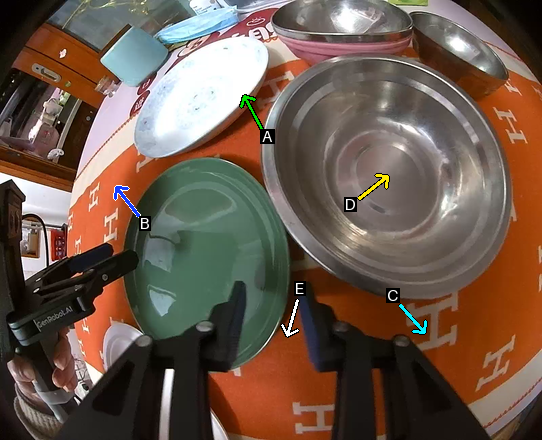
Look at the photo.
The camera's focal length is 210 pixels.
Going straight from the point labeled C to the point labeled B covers 15.0 inches.
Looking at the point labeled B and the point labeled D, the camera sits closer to the point labeled D.
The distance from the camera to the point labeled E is 5.3 inches.
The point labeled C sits 4.0 inches from the camera.
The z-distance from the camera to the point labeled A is 5.3 inches.
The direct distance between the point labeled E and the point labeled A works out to 7.2 inches.
